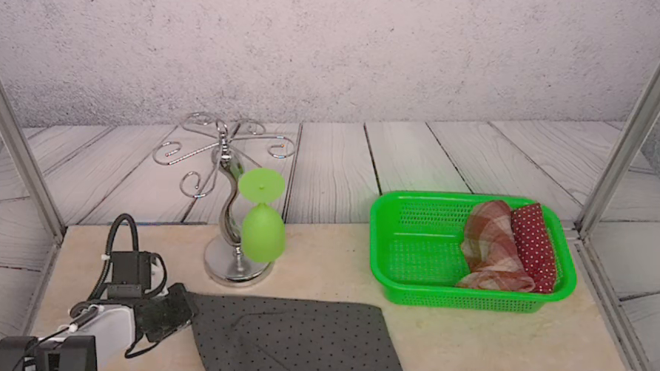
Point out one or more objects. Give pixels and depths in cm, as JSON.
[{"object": "red dotted rolled skirt", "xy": [533, 245], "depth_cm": 107.1}, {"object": "brown plaid rolled skirt", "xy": [490, 246], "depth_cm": 106.2}, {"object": "silver wire glass rack", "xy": [227, 264], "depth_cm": 116.7}, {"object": "green plastic basket", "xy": [417, 258], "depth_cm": 117.9}, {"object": "green plastic wine glass", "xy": [265, 233], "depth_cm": 101.2}]
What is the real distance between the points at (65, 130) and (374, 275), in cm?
65.9
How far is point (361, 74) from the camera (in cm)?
100.9
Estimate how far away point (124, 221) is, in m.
0.86
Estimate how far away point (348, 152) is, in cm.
113.5
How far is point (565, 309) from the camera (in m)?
1.08
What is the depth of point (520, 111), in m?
1.06
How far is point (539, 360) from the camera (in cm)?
102.0
